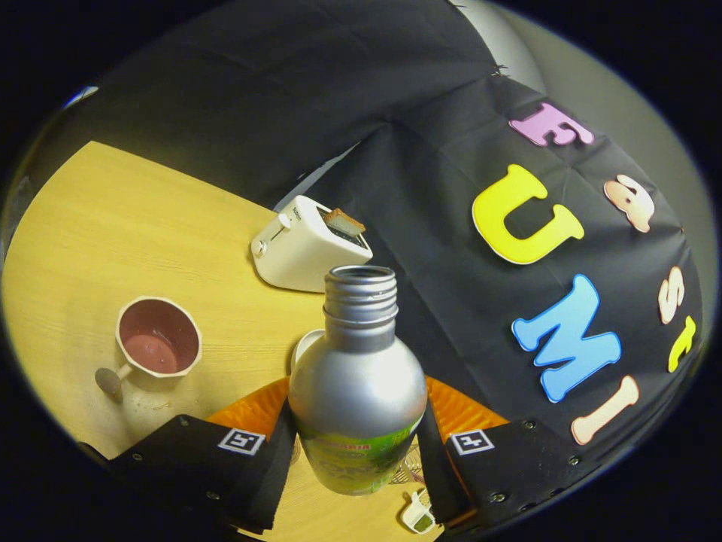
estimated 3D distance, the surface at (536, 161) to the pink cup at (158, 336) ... 107 centimetres
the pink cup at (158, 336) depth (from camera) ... 20 centimetres
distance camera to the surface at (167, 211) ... 38 centimetres
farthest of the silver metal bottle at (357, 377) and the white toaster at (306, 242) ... the white toaster
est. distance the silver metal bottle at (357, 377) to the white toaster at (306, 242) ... 36 centimetres
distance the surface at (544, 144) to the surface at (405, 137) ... 57 centimetres
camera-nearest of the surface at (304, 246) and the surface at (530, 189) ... the surface at (304, 246)
